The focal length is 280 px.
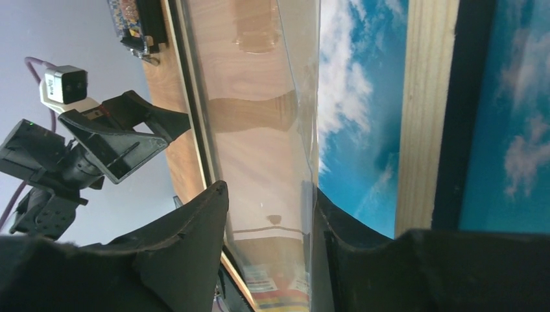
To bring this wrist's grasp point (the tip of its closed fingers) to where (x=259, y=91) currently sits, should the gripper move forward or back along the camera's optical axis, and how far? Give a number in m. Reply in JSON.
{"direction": "forward", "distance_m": 0.085}

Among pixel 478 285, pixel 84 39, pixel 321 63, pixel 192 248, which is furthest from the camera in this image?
pixel 84 39

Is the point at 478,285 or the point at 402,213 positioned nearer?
the point at 478,285

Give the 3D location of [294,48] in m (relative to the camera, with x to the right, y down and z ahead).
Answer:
(0.014, -0.067, 0.176)

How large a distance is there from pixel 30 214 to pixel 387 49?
492mm

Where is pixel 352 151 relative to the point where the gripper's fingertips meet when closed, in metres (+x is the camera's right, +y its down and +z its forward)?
(0.051, -0.019, 0.005)

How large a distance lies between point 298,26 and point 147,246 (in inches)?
5.83

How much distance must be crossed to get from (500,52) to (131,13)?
19.55 inches

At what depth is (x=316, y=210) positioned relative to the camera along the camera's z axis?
0.10 m

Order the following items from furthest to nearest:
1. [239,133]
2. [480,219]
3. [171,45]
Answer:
[171,45]
[239,133]
[480,219]

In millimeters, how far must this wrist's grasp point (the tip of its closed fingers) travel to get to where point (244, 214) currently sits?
212

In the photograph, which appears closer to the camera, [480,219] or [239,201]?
[480,219]

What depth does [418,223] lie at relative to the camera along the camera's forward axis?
0.343ft

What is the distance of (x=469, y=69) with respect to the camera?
3.38 inches

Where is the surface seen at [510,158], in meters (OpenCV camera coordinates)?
(0.080, 0.002, 0.093)

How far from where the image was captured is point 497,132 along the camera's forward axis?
0.09 metres

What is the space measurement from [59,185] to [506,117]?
0.50 meters

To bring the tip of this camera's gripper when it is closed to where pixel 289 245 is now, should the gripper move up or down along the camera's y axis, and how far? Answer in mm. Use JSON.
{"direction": "down", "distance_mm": 69}

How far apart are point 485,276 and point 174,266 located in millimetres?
65

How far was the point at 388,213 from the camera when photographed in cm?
14.6

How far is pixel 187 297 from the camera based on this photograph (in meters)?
0.08

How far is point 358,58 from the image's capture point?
134 millimetres

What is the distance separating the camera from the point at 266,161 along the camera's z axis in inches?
10.22

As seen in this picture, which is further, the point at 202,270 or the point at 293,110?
the point at 293,110

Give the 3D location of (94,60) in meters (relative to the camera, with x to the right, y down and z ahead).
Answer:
(-0.451, -0.237, 0.699)

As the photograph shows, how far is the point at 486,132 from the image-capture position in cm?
9.6
